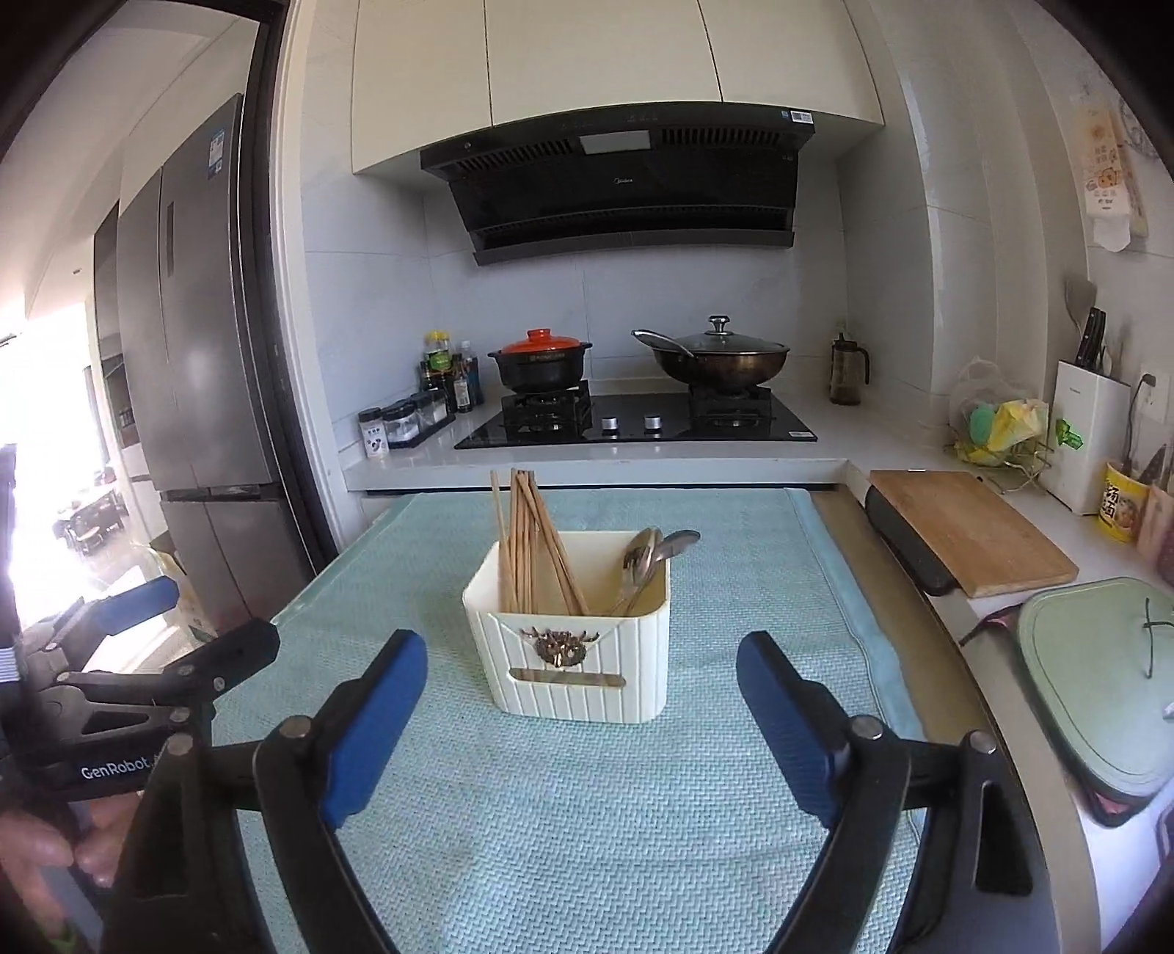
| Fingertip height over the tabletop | 239 mm |
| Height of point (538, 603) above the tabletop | 71 mm |
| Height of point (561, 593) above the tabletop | 74 mm |
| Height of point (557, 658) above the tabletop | 85 mm |
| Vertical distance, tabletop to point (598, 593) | 63 mm |
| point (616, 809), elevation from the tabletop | 0 mm |
